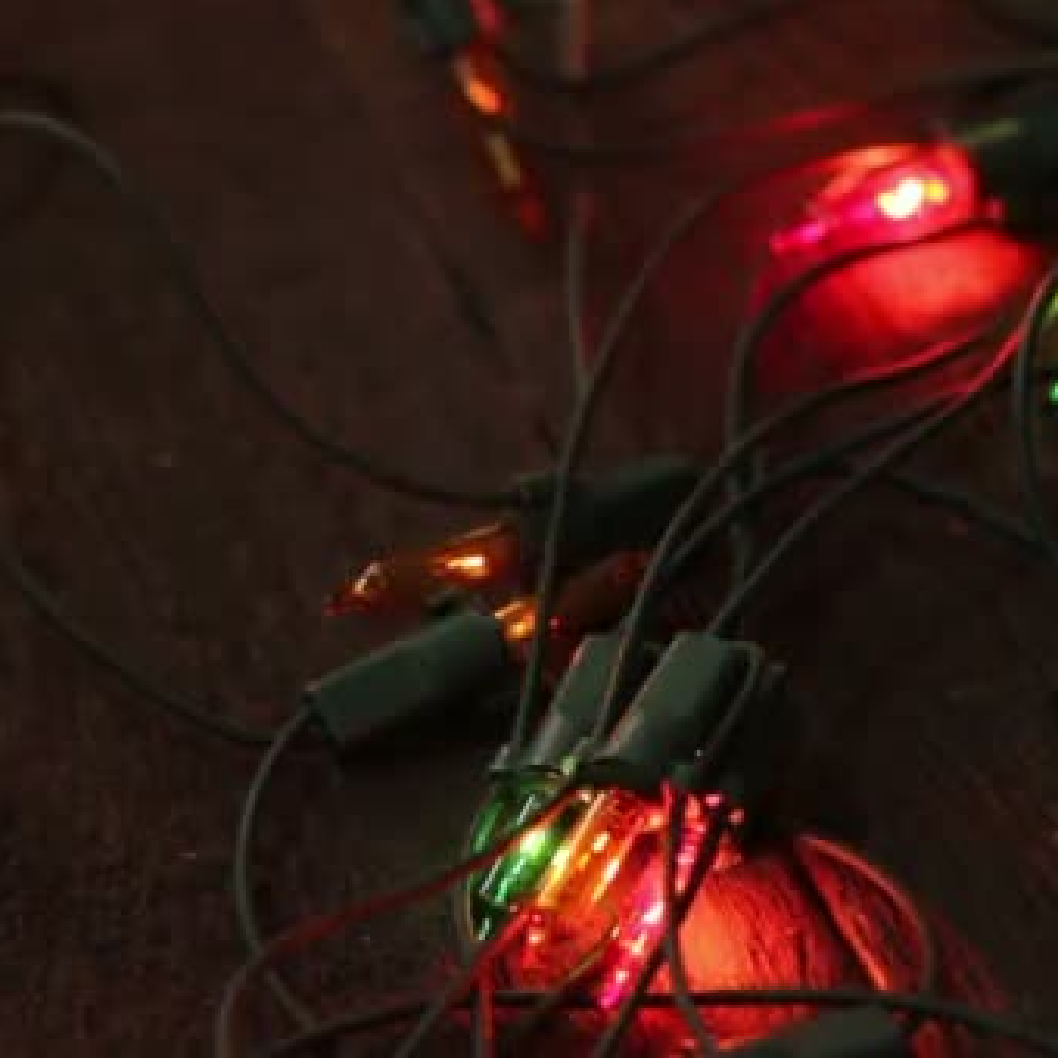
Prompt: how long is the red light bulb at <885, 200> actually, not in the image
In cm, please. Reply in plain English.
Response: 2.4 centimetres or so.

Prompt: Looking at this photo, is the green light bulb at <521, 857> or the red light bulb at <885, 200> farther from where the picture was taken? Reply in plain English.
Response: The red light bulb is the farther one.

